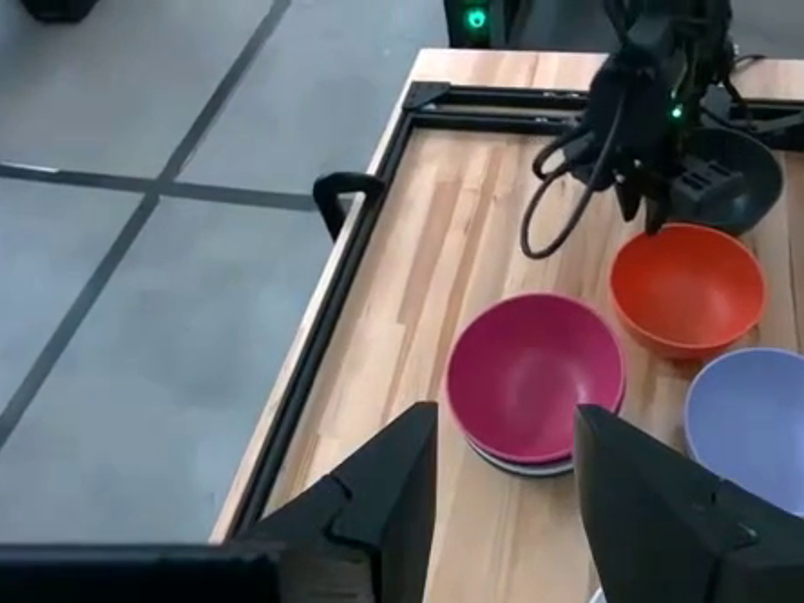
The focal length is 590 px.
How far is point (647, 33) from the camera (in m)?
0.46
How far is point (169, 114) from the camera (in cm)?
249.7
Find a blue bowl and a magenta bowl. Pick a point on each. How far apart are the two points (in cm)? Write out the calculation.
Blue bowl: at (777, 424), depth ≈ 54.1 cm
Magenta bowl: at (536, 355), depth ≈ 55.6 cm
Offset across the image ≈ 23.1 cm
Depth offset = 55.6 − 54.1 = 1.5 cm
Distance = √(offset across the image² + depth offset²) = √(23.1² + 1.5²) = 23.1 cm
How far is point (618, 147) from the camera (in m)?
0.51
